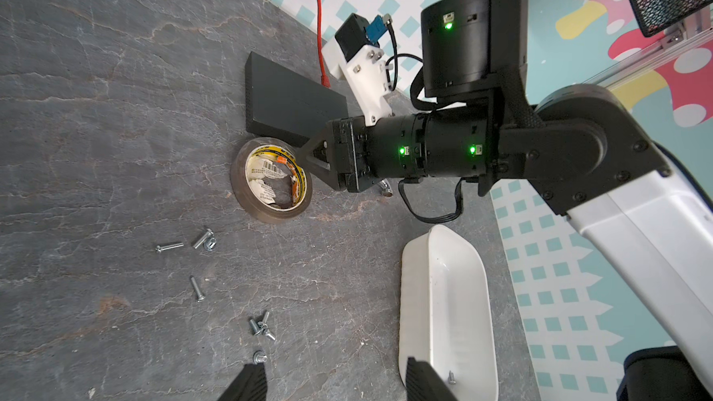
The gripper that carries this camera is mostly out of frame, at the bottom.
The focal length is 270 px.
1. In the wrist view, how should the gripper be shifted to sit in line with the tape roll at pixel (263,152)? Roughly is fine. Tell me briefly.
Roughly 8 cm to the left and 2 cm up.
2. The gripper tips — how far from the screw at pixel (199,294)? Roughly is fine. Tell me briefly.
That's about 20 cm.
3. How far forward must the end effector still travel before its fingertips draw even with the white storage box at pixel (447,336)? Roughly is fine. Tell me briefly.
27 cm forward.
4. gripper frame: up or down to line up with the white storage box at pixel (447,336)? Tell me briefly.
It's down.
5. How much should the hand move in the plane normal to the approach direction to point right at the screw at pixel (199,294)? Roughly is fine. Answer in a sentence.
It's 13 cm to the left and 8 cm down in the gripper's frame.
